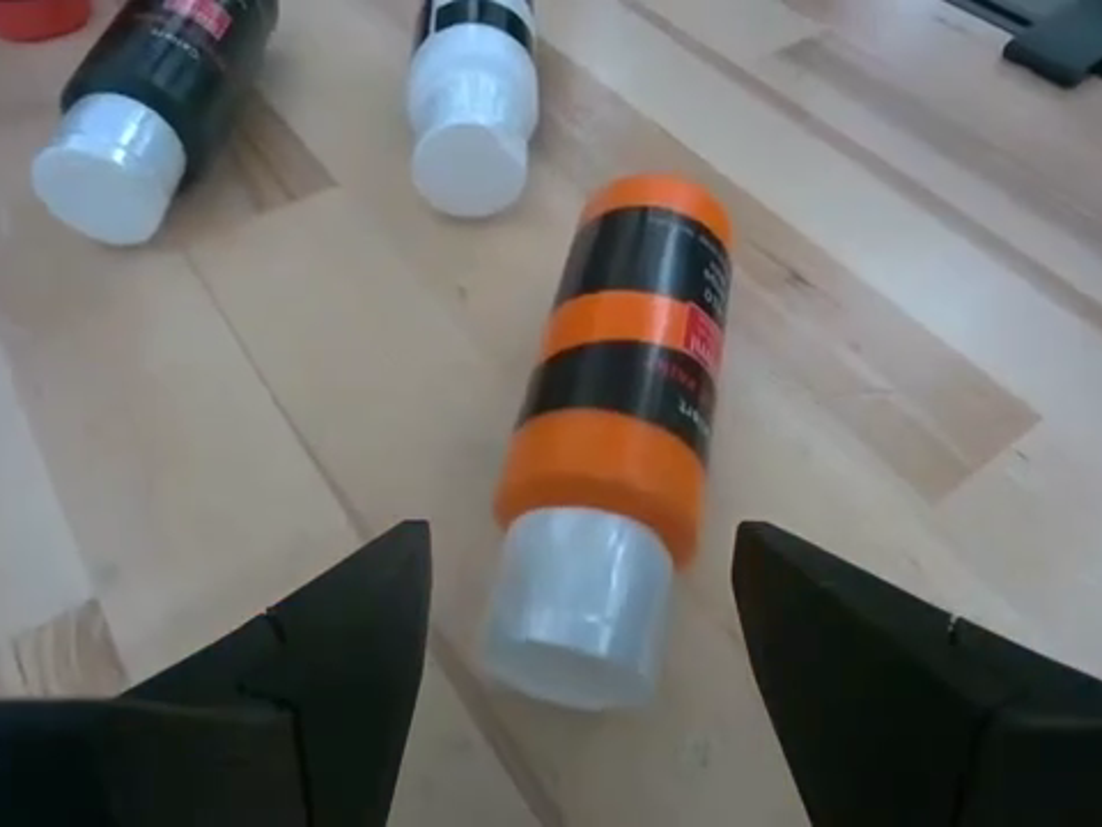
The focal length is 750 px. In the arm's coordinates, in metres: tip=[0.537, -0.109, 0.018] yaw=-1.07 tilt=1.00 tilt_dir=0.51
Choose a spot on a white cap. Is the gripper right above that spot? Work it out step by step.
White cap: pixel (579, 605)
Going straight down, the gripper lands at: (599, 550)
Error right in the picture ~ -0.003 m
Error up in the picture ~ -0.010 m
Picture right, in the arm's axes = (cos(yaw), sin(yaw)) = (cos(-1.07), sin(-1.07)) = (0.480, -0.877)
Picture up, in the arm's axes = (-sin(yaw), cos(yaw)) = (0.877, 0.480)
Move = error right * picture right + error up * picture up = -0.003 * (0.480, -0.877) + (-0.010) * (0.877, 0.480) = (-0.010, -0.002) m
New position = tip + move = (0.537, -0.109) + (-0.010, -0.002) = (0.527, -0.111) m
Length of the move = sqrt((-0.010)**2 + (-0.002)**2) = 0.010 m
Lined up (within 0.02 m)? 0.010 < 0.02, so yes
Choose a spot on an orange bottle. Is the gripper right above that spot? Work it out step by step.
Orange bottle: pixel (600, 492)
Going straight down, the gripper lands at: (599, 550)
Error right in the picture ~ 0.001 m
Error up in the picture ~ 0.005 m
Picture right, in the arm's axes = (cos(yaw), sin(yaw)) = (cos(-1.07), sin(-1.07)) = (0.480, -0.877)
Picture up, in the arm's axes = (-sin(yaw), cos(yaw)) = (0.877, 0.480)
Move = error right * picture right + error up * picture up = 0.001 * (0.480, -0.877) + 0.005 * (0.877, 0.480) = (0.005, 0.002) m
New position = tip + move = (0.537, -0.109) + (0.005, 0.002) = (0.542, -0.107) m
Length of the move = sqrt(0.005**2 + 0.002**2) = 0.005 m
Lined up (within 0.02 m)? 0.005 < 0.02, so yes
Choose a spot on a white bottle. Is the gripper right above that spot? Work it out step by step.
White bottle: pixel (471, 79)
Going straight down, the gripper lands at: (599, 550)
Error right in the picture ~ -0.023 m
Error up in the picture ~ 0.116 m
Picture right, in the arm's axes = (cos(yaw), sin(yaw)) = (cos(-1.07), sin(-1.07)) = (0.480, -0.877)
Picture up, in the arm's axes = (-sin(yaw), cos(yaw)) = (0.877, 0.480)
Move = error right * picture right + error up * picture up = -0.023 * (0.480, -0.877) + 0.116 * (0.877, 0.480) = (0.091, 0.076) m
New position = tip + move = (0.537, -0.109) + (0.091, 0.076) = (0.628, -0.033) m
Length of the move = sqrt(0.091**2 + 0.076**2) = 0.119 m
Lined up (within 0.02 m)? 0.119 >= 0.02, so no
